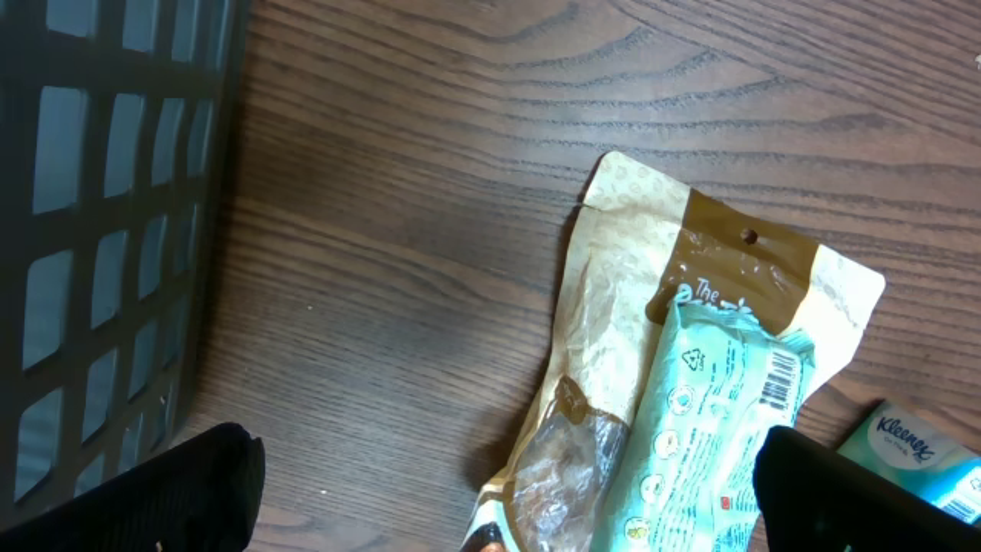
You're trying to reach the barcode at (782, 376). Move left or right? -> right
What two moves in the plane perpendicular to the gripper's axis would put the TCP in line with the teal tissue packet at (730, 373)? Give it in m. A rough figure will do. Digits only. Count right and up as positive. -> 0.10, -0.05
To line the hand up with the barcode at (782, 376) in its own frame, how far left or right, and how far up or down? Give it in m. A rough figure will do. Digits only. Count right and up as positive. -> 0.13, -0.06
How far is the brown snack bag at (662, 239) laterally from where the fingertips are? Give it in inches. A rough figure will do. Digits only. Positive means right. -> 3
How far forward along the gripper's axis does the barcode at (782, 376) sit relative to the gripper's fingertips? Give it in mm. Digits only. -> 103
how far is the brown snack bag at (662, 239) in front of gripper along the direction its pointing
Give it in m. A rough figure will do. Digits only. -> 0.13
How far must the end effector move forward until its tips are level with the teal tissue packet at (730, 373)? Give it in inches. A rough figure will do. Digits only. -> 4
